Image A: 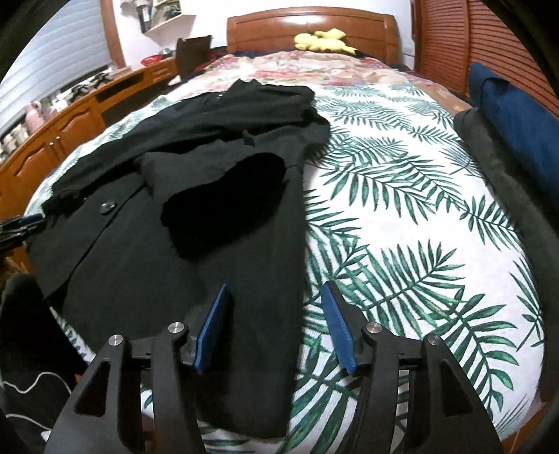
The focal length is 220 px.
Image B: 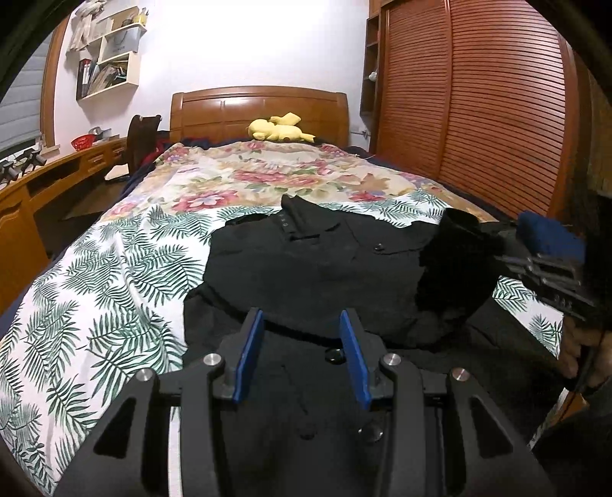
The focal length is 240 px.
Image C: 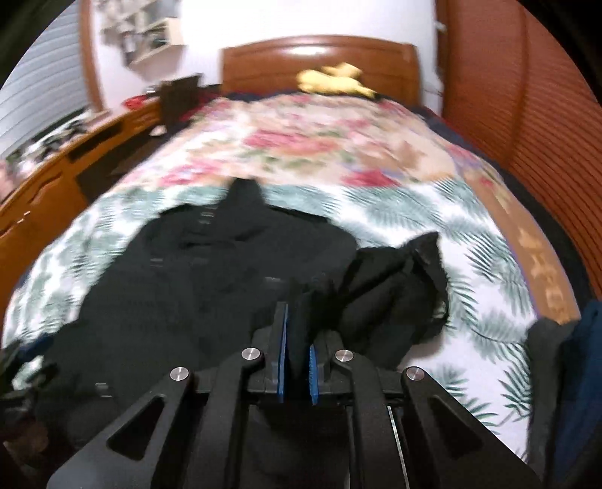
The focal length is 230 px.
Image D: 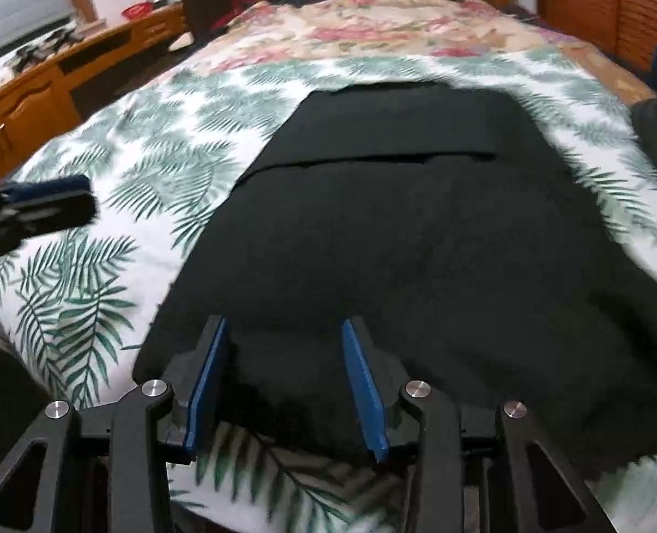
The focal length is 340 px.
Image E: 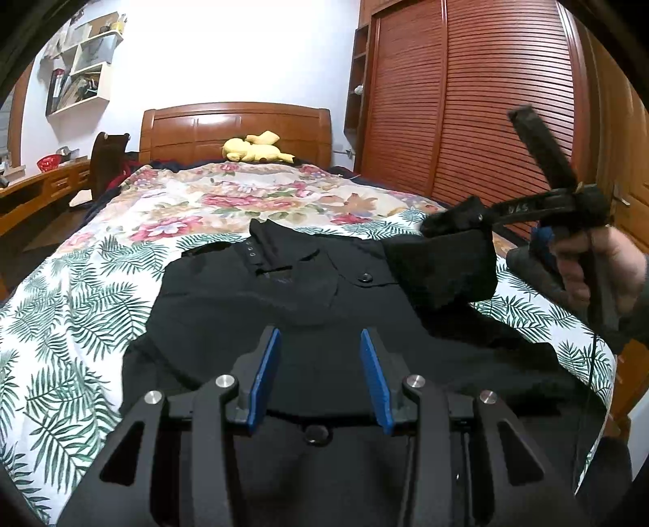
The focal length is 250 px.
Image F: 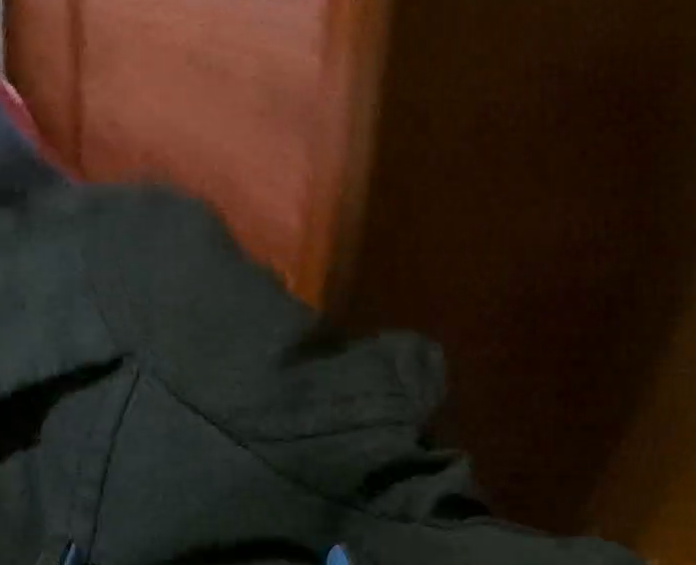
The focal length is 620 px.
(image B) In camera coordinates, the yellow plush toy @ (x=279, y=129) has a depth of 1528 mm.
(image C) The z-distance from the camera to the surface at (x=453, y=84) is 840 mm.
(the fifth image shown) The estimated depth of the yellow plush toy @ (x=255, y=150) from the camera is 1468 mm.
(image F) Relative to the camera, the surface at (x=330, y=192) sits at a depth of 430 mm.
